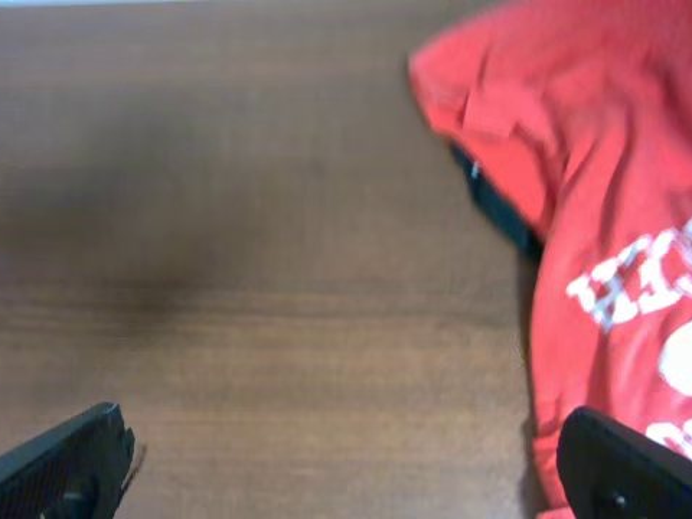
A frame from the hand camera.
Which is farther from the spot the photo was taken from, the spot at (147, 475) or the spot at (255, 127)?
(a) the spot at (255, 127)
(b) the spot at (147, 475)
a
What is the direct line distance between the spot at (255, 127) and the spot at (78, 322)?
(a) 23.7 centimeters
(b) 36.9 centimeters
a
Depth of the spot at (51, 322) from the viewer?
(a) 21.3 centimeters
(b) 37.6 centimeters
b
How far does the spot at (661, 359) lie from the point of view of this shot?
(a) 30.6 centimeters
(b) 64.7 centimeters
a
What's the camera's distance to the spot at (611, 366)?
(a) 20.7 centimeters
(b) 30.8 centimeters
b
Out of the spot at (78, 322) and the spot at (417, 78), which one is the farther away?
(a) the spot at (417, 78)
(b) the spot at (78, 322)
a
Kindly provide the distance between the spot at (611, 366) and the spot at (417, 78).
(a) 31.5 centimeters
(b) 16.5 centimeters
a
